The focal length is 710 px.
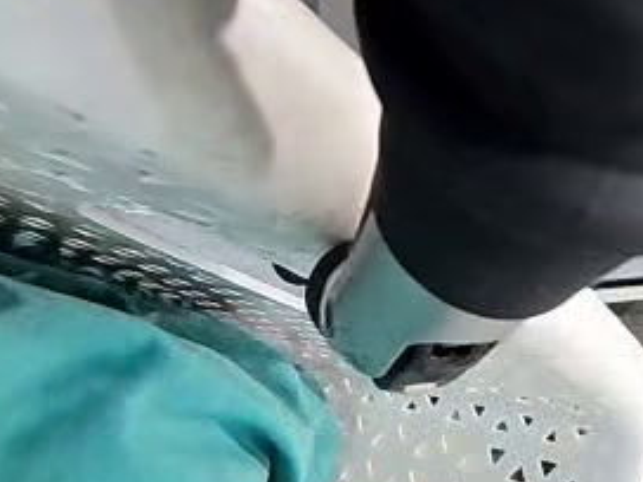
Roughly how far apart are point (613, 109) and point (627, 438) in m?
0.181

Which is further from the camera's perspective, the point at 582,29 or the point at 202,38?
the point at 202,38

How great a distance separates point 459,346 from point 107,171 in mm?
55

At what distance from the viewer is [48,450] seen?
0.130 meters

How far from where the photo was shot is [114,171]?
10.0 centimetres

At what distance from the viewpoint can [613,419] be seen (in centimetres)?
20.8

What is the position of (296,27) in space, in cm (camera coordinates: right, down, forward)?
(-0.3, -2.7, 9.2)

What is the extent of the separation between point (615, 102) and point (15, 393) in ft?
0.368

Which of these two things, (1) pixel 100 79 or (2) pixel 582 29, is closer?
(2) pixel 582 29

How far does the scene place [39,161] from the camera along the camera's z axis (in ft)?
0.344

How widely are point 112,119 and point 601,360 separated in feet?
0.514

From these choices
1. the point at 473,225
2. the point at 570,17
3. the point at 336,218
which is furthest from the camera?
the point at 336,218

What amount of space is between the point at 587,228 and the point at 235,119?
0.150ft

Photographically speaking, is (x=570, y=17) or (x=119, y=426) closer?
(x=570, y=17)

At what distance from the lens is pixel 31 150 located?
100mm

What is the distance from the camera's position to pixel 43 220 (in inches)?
5.73

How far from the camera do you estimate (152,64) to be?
0.267 ft

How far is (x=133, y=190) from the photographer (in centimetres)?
10.8

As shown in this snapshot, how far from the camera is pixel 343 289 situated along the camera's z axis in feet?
0.350

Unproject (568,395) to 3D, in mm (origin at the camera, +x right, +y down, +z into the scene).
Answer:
(75, 47, 210)

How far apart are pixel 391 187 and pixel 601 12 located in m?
0.036

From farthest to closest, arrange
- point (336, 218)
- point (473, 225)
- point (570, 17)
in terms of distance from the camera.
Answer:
point (336, 218) → point (473, 225) → point (570, 17)

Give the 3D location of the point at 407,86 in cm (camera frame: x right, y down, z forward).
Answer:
(0.8, -1.4, 6.6)
